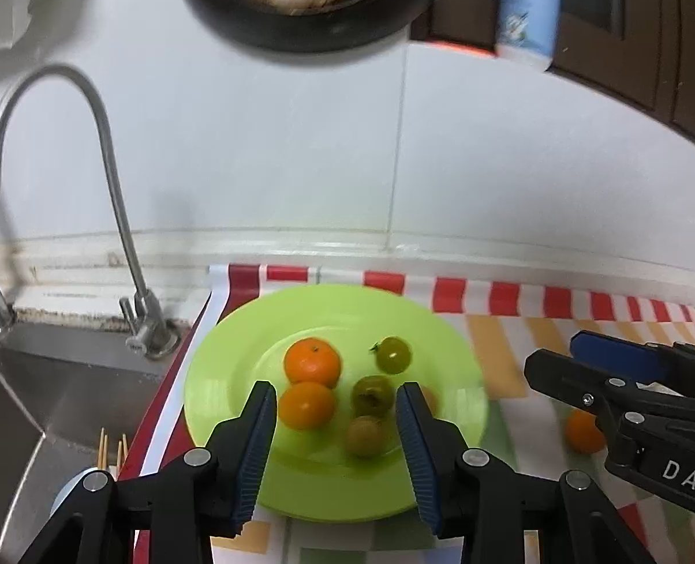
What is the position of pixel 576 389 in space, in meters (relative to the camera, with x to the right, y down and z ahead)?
(0.089, 0.040, 0.111)

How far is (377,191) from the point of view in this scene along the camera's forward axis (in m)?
0.32

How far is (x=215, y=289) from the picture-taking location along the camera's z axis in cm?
34.7

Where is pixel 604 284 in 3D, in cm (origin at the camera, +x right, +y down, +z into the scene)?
(32.3, -0.2, 36.1)

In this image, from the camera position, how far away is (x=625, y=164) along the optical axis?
11.49 inches

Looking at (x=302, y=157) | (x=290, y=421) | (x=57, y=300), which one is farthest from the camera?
(x=57, y=300)

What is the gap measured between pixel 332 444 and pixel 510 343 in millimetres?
198

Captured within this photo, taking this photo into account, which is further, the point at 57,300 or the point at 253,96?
the point at 57,300

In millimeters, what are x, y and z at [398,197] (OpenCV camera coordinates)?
(48, -80, 327)

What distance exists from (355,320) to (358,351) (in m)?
0.03

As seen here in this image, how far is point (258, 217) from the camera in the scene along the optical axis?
336mm

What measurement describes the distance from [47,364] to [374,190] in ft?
1.26

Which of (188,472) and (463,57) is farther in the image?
(463,57)

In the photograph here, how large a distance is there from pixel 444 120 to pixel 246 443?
29.6 cm

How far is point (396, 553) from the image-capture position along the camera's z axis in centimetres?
15.6

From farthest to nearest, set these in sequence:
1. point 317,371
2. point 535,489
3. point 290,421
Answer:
point 317,371 > point 290,421 > point 535,489

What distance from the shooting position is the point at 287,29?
0.22m

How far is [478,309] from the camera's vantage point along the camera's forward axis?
34.8 centimetres

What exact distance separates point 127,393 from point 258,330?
5.26 inches

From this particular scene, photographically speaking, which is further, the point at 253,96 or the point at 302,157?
the point at 302,157

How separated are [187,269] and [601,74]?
54.0cm

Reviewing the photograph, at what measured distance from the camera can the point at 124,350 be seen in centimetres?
29.3

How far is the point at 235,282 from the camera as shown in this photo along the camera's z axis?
0.34 m
